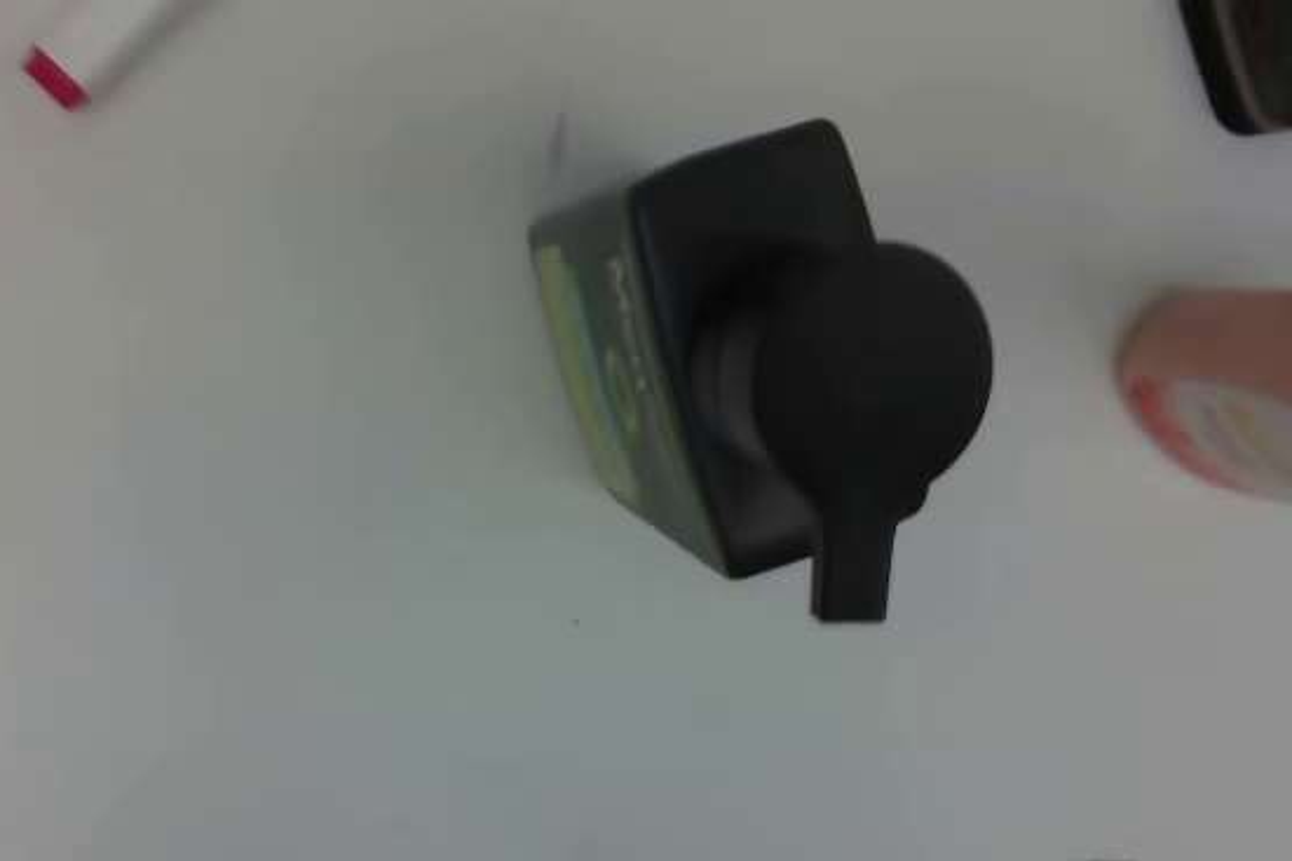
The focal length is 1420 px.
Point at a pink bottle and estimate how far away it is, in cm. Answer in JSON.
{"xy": [1206, 362], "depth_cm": 30.0}
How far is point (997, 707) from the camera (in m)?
0.353
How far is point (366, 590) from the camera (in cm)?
31.9
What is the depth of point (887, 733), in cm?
35.0
